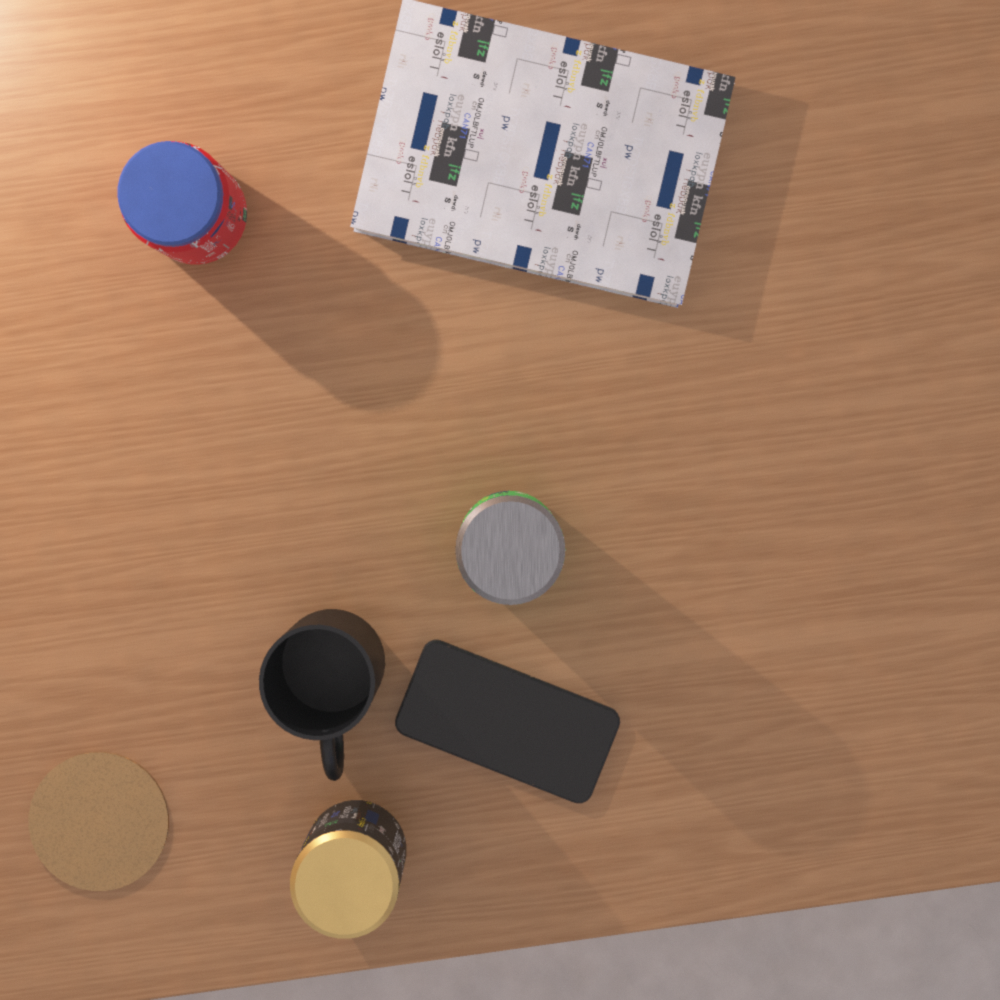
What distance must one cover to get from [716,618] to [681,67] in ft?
1.307

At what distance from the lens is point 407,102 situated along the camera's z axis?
1.245 m

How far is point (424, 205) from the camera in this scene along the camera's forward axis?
1.248m

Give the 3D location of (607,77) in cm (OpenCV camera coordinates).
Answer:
(7.6, -30.1, 124.5)

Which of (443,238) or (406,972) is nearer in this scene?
(443,238)

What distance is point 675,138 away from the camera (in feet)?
4.088

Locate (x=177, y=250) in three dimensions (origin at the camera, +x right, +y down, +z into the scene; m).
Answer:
(-0.219, -0.169, 1.187)

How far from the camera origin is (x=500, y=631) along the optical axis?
1.287 meters

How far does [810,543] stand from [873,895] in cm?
26.5

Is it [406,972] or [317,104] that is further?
[406,972]

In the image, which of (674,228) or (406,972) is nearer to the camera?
(674,228)

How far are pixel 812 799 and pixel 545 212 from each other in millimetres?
472

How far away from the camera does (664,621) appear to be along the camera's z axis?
1.287m

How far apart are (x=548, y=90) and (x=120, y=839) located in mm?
628

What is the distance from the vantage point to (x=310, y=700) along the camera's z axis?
128.5cm

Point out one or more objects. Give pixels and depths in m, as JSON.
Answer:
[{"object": "jar", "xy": [182, 202], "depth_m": 1.167}, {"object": "phone", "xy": [507, 721], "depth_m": 1.281}]

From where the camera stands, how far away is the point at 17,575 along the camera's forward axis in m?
1.285

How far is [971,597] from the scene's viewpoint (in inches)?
50.66
